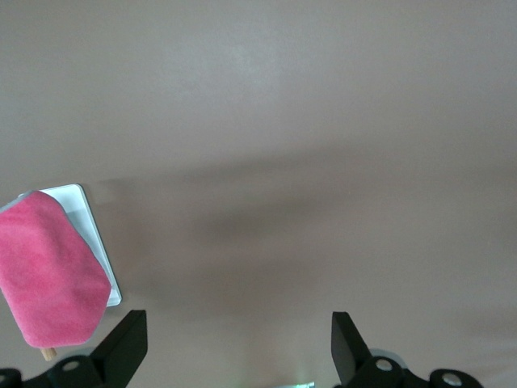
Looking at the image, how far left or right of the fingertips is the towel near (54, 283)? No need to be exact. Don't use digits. left two hundred eighty-six millimetres
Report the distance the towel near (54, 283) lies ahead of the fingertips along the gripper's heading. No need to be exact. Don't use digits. two hundred seventy-four millimetres
